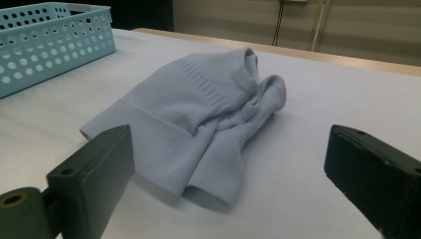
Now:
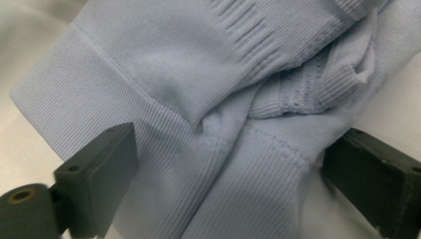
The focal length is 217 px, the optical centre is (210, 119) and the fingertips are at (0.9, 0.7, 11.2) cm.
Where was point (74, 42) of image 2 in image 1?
[124, 105]
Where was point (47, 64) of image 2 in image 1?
[107, 115]
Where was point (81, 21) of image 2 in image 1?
[128, 97]
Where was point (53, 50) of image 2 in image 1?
[111, 109]
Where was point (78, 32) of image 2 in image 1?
[127, 101]
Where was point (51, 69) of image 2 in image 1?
[110, 117]
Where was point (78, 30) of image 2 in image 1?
[126, 100]
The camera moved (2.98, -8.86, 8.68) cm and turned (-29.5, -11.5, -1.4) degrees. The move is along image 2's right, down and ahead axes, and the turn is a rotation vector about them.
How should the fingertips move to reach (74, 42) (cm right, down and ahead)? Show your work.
Match in image 1: (124, 105)
Lens distortion: small
Corrected for the turn = (124, 105) rotated by (29.5, 11.5, 1.4) degrees = (163, -20)
Parallax in x = 163 - 74 = 89 px
Pixels from centre = 163 - 210 = -47 px
Depth = (focal length * move right - pixels from centre * move ahead) / parallax = (217 * 2.98 - (-47) * 8.68) / 89 = (646.66 - (-407.96)) / 89 = 1054.62 / 89 = 11.8 cm
Right of the camera = (x - centre x) * depth / focal length = (74 - 210) * 11.8 / 217 = -7.4 cm
Down from the camera = (y - centre y) * depth / focal length = (42 - 119) * 11.8 / 217 = -4.2 cm
Offset = (right, down, depth) - fingertips = (-7.4, -4.2, 11.8) - (0.9, 0.7, 11.2) = (-8.3, -4.9, 0.6) cm
Would the fingertips close on that exact spot? no
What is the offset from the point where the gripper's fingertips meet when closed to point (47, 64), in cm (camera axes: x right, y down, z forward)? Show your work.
Match in image 1: (107, 115)
Lens distortion: small
Corrected for the turn = (107, 115) rotated by (29.5, 11.5, 1.4) degrees = (147, -6)
Parallax in x = 147 - 47 = 100 px
Pixels from centre = 147 - 210 = -63 px
Depth = (focal length * move right - pixels from centre * move ahead) / parallax = (217 * 2.98 - (-63) * 8.68) / 100 = (646.66 - (-546.84)) / 100 = 1193.5 / 100 = 11.9 cm
Right of the camera ≈ -9.1 cm
Down from the camera ≈ -3.0 cm
Offset = (right, down, depth) - fingertips = (-9.1, -3.0, 11.9) - (0.9, 0.7, 11.2) = (-10.0, -3.7, 0.7) cm
Would the fingertips close on that exact spot? no
